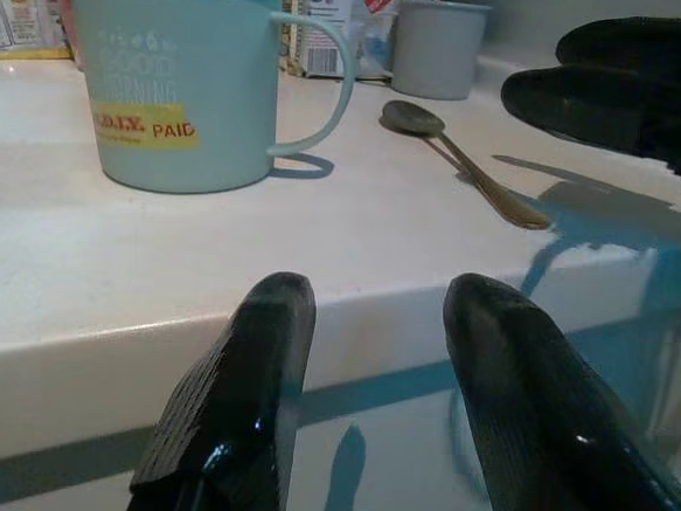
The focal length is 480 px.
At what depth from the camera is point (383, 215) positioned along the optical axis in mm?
200

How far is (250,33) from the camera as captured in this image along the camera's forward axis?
18.2 cm

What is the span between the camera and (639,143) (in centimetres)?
15.8

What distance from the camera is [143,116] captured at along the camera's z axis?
18.2cm

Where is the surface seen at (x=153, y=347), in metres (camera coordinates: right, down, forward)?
(-0.049, 0.024, 0.124)

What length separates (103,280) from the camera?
13.9 cm

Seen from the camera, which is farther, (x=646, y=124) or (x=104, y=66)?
(x=104, y=66)

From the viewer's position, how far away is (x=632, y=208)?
0.772 ft

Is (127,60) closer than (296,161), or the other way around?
(127,60)

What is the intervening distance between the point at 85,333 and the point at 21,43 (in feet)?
1.489

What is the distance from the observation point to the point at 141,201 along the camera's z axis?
191 millimetres

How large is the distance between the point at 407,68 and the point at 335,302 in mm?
371

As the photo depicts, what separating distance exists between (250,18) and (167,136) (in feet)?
0.182

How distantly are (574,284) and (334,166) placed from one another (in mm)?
130

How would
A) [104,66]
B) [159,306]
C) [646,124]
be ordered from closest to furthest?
[159,306]
[646,124]
[104,66]

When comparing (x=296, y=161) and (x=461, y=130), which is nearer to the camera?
(x=296, y=161)

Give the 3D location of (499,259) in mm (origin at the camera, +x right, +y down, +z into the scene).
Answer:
(58, 1, 174)

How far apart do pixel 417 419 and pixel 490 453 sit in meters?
0.141

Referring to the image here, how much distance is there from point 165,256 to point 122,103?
0.230ft

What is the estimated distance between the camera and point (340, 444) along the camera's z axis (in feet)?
0.664

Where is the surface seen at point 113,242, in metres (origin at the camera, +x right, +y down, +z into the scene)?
(-0.076, -0.004, 0.160)

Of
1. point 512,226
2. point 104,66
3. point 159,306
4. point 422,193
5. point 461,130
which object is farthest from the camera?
point 461,130

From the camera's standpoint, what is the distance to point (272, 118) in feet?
0.710
